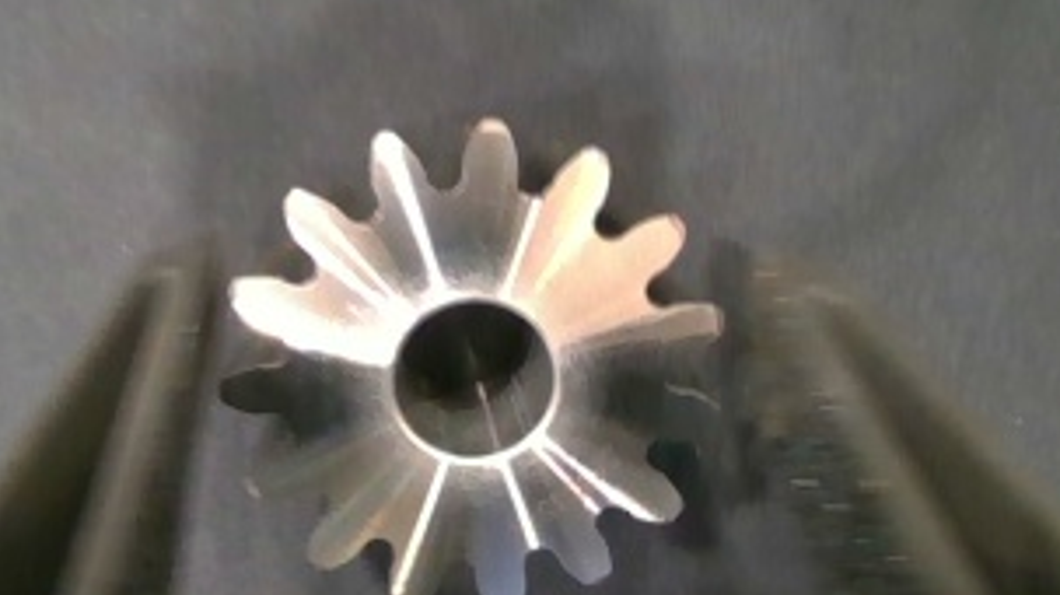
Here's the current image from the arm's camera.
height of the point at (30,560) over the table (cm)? 6.3 centimeters
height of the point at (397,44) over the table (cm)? 0.0 centimeters
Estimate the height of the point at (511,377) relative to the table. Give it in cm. 3.1 centimeters
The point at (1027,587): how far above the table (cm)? 6.3 centimeters
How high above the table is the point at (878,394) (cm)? 4.6 centimeters
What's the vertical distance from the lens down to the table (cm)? 14.2 centimeters
